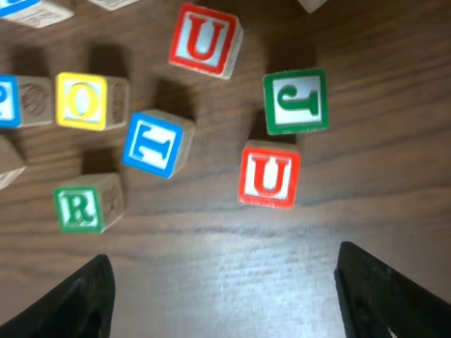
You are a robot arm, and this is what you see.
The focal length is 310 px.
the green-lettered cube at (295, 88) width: 3 cm
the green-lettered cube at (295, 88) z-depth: 15 cm
